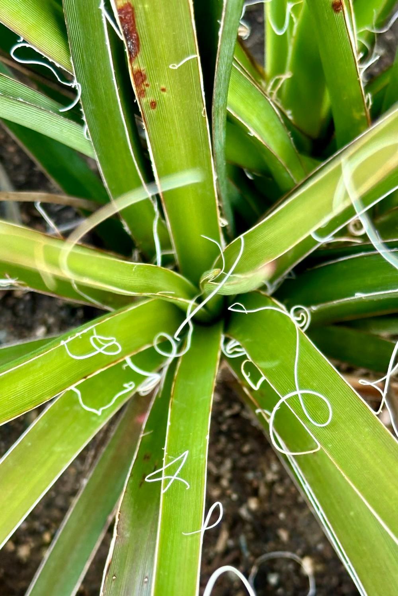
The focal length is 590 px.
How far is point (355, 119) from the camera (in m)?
0.28
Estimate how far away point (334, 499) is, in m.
0.26
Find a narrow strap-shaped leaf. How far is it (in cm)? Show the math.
Position in the image: (265, 128)
Endpoints: (233, 68), (296, 182)
Size in pixels = sqrt((296 - 233)**2 + (182 - 68)**2) = 130 px
Real size ~ 5.9 cm
Depth = focal length * real size / size in pixels = 590 * 5.9 / 130 = 26.8 cm
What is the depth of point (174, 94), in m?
0.22
